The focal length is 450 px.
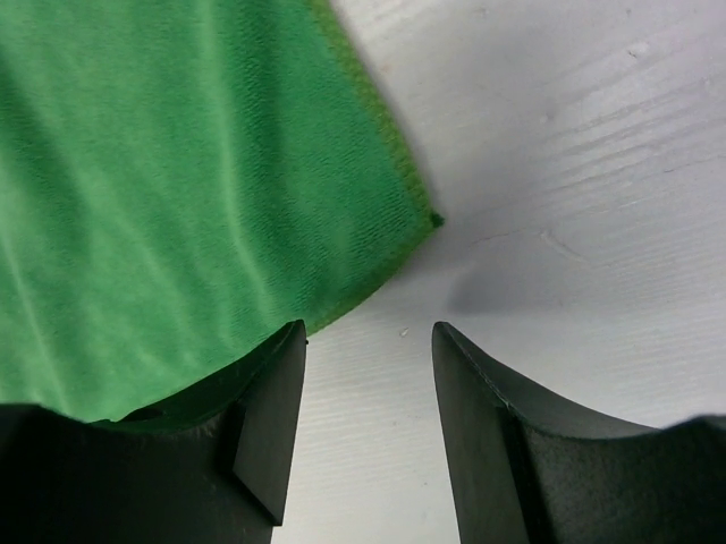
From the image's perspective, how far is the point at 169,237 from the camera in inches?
6.49

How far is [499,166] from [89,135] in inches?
5.35

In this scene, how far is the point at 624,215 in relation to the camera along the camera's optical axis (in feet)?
0.41

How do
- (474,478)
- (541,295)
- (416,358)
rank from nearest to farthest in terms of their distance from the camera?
(474,478)
(541,295)
(416,358)

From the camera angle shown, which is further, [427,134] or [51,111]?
[51,111]

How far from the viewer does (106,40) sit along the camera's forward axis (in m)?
0.13

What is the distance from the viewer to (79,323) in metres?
0.20

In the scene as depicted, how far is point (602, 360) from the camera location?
15.3 cm

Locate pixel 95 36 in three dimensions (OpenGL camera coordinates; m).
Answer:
(-0.083, 0.073, -0.132)

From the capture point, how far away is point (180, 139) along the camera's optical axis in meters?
0.14

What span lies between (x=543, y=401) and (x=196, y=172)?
0.13 meters

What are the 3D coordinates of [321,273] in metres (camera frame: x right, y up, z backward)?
(-0.018, 0.002, -0.158)

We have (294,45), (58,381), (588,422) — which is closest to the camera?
(588,422)

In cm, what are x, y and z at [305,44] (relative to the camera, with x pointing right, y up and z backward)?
(-1.8, 6.4, -12.1)

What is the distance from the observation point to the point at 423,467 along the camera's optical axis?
7.92 inches

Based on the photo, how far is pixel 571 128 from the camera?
4.64 inches

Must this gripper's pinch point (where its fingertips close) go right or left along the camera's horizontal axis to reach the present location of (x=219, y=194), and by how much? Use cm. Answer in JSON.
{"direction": "left", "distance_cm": 5.0}

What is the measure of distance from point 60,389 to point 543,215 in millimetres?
250

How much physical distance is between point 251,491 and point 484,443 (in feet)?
0.15

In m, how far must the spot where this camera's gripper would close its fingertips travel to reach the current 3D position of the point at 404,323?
0.02

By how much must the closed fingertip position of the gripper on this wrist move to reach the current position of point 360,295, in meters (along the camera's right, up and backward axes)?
(-0.003, 0.012, -0.009)

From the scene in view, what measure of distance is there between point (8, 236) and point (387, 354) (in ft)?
0.54

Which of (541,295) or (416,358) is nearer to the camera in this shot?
(541,295)

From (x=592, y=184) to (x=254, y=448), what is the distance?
11.0 cm

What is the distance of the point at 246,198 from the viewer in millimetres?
149

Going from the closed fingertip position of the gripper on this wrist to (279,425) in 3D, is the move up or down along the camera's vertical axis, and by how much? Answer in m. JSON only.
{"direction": "down", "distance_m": 0.018}

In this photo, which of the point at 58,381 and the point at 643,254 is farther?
the point at 58,381
